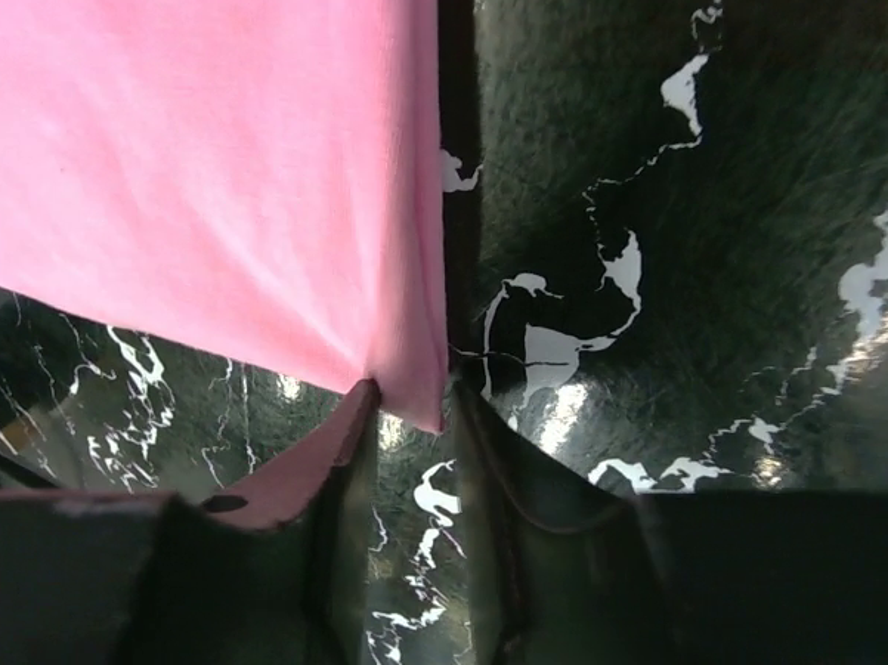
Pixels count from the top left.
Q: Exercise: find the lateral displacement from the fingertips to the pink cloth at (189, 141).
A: left by 5.0 cm
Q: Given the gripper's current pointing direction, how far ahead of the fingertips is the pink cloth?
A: about 3.2 cm
